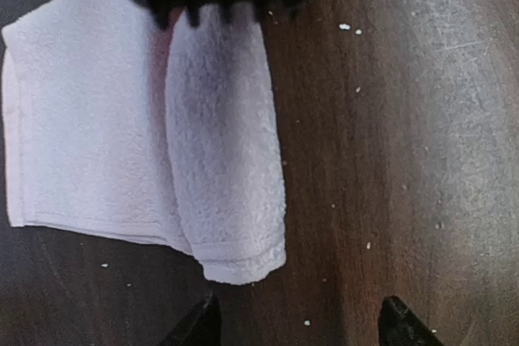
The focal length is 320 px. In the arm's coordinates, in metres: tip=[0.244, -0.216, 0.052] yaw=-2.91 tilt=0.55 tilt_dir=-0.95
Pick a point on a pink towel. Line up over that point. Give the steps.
Pink towel: pixel (141, 136)
Going straight down, the gripper lands at: (321, 274)
Error right in the picture: about -0.096 m
Error up in the picture: about 0.065 m
Picture right, in the arm's axes = (cos(yaw), sin(yaw)) = (cos(-2.91), sin(-2.91)) = (-0.973, -0.230)
Picture up, in the arm's axes = (-sin(yaw), cos(yaw)) = (0.230, -0.973)
Move = error right * picture right + error up * picture up = -0.096 * (-0.973, -0.230) + 0.065 * (0.230, -0.973) = (0.108, -0.041) m
Target = tip + move = (0.244, -0.216) + (0.108, -0.041) = (0.352, -0.257) m
Length of the move = sqrt(0.108^2 + (-0.041)^2) = 0.116 m
Already lined up (within 0.02 m)? 0.116 >= 0.02, so no
